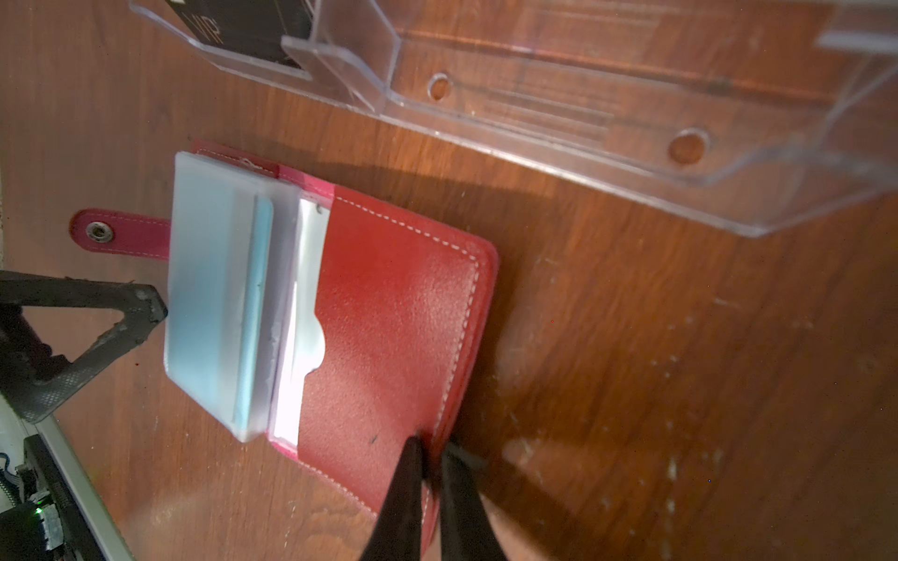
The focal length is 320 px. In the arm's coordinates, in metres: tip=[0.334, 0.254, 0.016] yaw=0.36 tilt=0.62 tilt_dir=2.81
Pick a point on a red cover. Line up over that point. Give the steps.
Red cover: at (407, 281)
Where the gripper would land: (426, 453)
Gap right in the picture ≈ -0.004 m
Gap up in the picture ≈ 0.049 m
Picture right, in the arm's axes = (cos(yaw), sin(yaw)) = (cos(0.36), sin(0.36)) = (0.936, 0.352)
Picture up, in the arm's axes = (-sin(yaw), cos(yaw)) = (-0.352, 0.936)
Move = gap right · picture right + gap up · picture up = -0.004 · (0.936, 0.352) + 0.049 · (-0.352, 0.936) = (-0.021, 0.044) m
Target = tip + move = (0.334, 0.254) + (-0.021, 0.044) = (0.313, 0.298) m
Distance to move = √((-0.021)² + 0.044²) = 0.049 m
Lined up already (within 0.02 m)? 0.049 ≥ 0.02, so no
